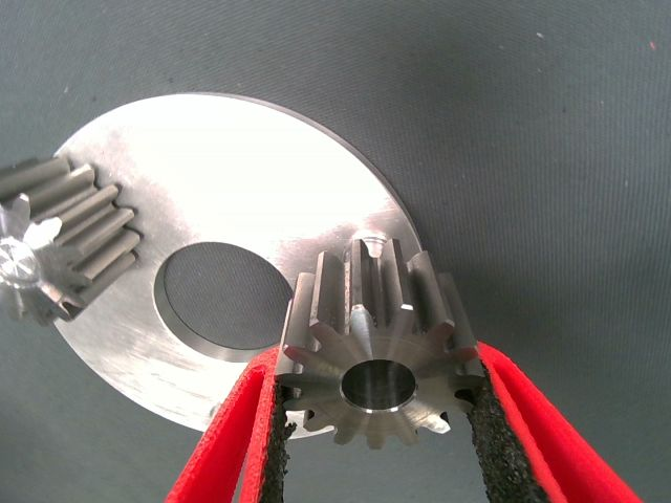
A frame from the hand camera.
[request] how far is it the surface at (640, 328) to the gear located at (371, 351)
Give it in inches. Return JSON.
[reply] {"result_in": 4.5}
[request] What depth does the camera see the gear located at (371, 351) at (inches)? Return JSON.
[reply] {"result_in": 3.0}
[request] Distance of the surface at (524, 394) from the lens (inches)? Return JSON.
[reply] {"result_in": 2.9}
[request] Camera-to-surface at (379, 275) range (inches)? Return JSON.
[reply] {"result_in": 3.6}
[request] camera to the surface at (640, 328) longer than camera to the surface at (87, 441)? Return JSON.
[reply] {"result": false}
